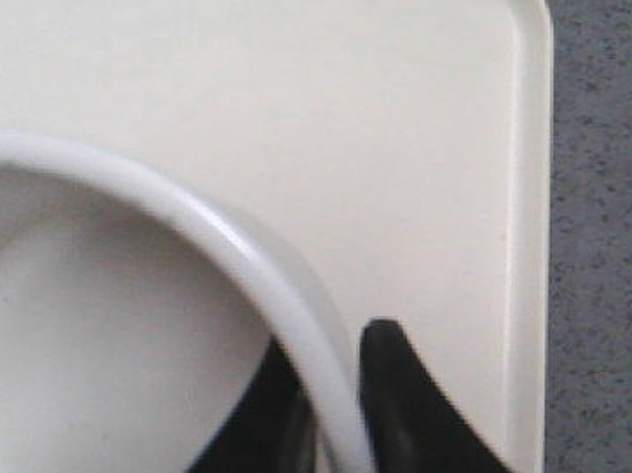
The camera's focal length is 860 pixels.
Question: How far back from pixel column 86, row 126 is pixel column 601, row 27 along the optical axis?
Answer: approx. 6.9 cm

Question: How far back from pixel column 18, row 288 is pixel column 369, row 192 along the optical axis?
Answer: approx. 13.8 cm

Question: How far back from pixel column 105, row 306 is pixel column 370, row 137 along the optical axis?
Answer: approx. 13.6 cm

